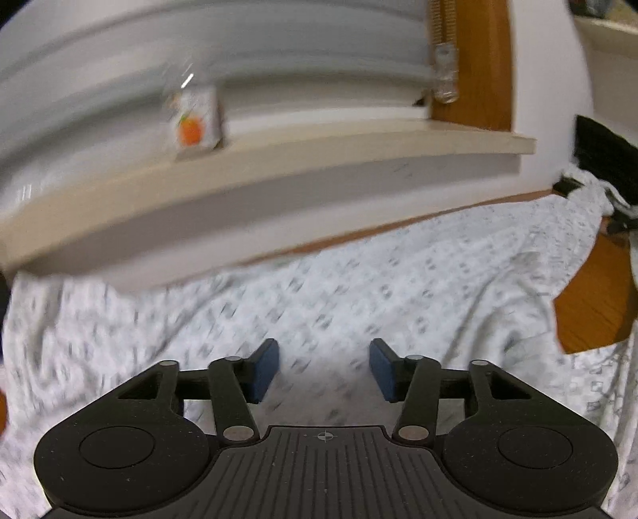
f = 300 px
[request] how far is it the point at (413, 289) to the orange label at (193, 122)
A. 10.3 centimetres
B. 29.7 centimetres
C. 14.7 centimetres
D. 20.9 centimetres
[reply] D. 20.9 centimetres
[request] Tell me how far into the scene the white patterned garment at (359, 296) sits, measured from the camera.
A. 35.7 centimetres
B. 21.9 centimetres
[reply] B. 21.9 centimetres
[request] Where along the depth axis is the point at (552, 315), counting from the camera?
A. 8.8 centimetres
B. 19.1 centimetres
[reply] B. 19.1 centimetres
